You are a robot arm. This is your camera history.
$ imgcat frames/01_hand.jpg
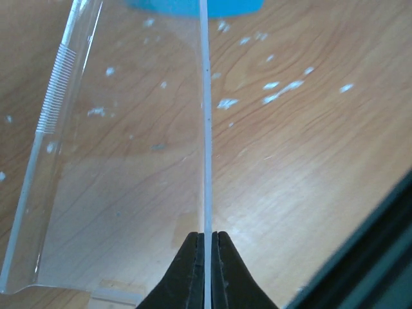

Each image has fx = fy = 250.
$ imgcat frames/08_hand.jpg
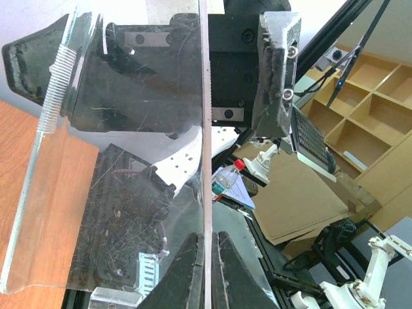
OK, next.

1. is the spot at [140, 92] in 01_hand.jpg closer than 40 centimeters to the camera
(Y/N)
Y
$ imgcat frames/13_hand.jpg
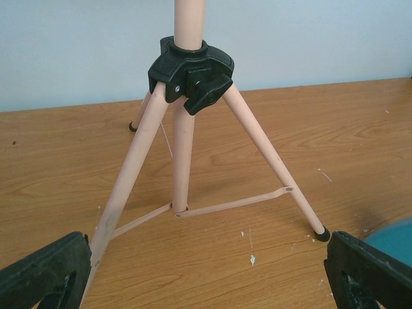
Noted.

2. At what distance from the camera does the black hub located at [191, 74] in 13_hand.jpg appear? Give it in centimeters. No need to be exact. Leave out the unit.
16
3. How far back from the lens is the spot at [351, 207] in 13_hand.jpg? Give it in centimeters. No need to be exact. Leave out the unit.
42
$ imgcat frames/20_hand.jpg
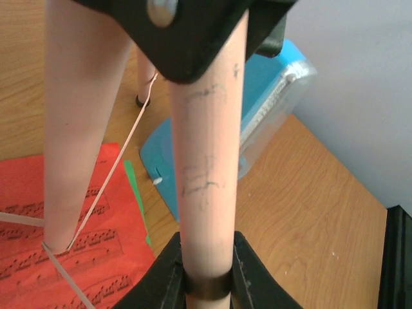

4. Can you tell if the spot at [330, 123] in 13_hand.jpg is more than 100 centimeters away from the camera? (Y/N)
N
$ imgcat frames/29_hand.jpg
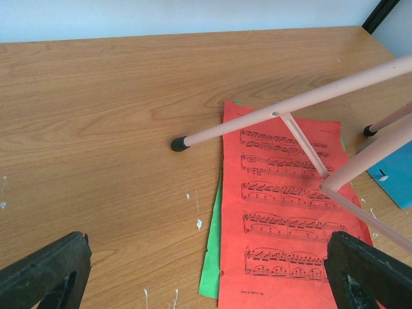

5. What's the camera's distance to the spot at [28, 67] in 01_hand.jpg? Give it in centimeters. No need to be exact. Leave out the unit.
15
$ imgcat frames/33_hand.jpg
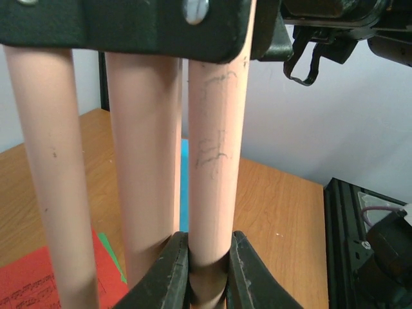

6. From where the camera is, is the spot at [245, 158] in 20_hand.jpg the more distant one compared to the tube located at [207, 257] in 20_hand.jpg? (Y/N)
Y
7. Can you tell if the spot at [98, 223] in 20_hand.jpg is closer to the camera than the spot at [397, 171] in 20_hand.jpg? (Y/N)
Y
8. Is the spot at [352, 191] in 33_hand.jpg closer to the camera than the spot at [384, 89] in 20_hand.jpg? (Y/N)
N
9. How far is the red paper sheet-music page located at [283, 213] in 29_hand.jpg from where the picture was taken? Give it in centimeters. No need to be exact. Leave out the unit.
34
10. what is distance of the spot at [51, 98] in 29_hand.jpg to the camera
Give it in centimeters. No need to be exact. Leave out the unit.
36
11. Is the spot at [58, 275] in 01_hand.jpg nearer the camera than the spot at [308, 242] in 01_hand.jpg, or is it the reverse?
spot at [58, 275] in 01_hand.jpg
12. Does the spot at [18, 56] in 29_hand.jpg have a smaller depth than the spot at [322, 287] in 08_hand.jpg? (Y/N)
Y
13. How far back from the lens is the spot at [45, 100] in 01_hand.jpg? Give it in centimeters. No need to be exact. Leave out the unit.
15
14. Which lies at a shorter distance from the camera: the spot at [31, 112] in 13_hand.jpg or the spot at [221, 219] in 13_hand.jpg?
spot at [221, 219] in 13_hand.jpg
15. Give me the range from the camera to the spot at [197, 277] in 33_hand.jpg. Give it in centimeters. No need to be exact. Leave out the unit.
8
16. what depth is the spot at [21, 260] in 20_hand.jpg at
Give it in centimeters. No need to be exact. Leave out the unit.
20
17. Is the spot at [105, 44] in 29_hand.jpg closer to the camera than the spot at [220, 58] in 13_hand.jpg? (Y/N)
N
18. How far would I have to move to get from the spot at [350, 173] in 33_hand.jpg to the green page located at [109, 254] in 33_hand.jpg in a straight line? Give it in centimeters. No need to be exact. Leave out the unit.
60
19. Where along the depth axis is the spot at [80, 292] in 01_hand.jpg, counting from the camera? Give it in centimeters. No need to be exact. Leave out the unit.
14
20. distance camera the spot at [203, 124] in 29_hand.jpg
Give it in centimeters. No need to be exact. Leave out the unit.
40
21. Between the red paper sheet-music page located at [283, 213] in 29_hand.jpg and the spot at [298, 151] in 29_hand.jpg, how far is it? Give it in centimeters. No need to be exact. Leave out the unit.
12
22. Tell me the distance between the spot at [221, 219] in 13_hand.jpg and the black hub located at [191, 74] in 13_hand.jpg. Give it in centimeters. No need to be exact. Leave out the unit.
26
